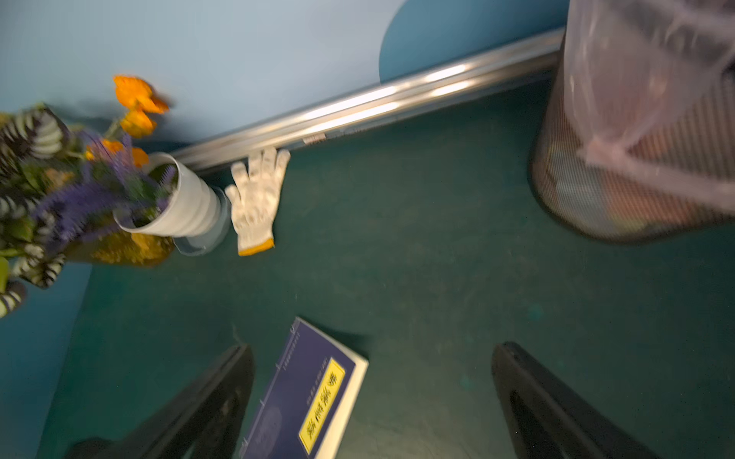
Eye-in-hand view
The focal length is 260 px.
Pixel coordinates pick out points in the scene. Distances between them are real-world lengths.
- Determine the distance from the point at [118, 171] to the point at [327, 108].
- 30.6 cm
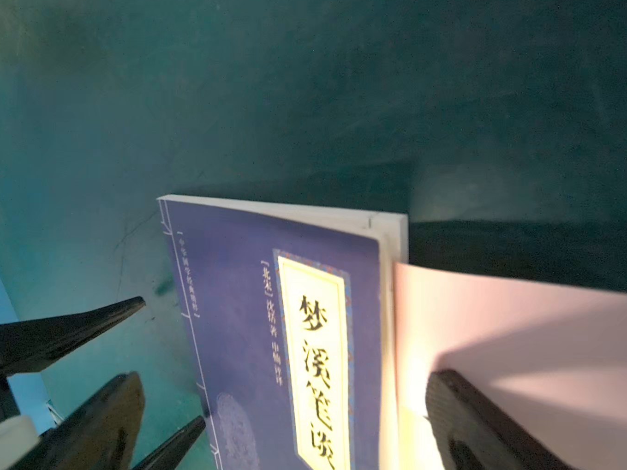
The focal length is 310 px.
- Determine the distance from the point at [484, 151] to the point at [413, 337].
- 5.4 cm
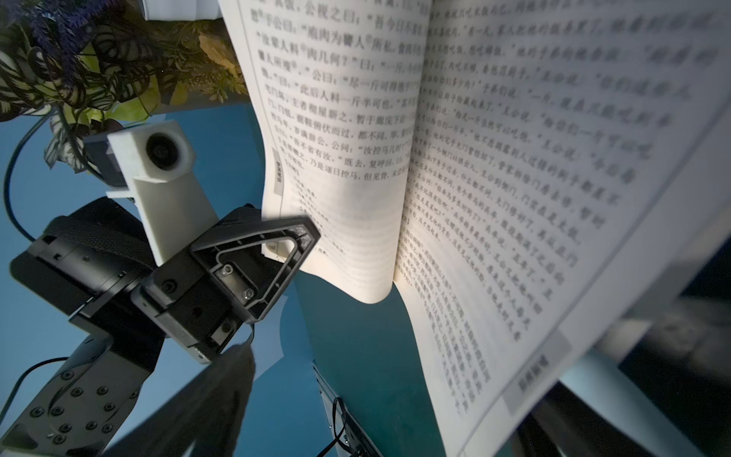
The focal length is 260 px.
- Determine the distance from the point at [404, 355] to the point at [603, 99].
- 20.5 cm
